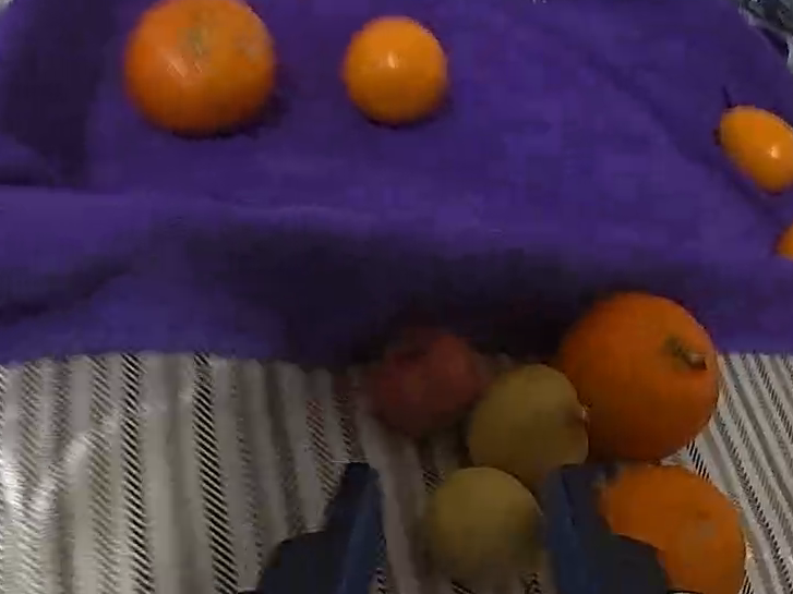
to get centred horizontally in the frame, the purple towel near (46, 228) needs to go right.
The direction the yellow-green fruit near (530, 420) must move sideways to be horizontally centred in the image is left.
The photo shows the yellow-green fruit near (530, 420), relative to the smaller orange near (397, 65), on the right.
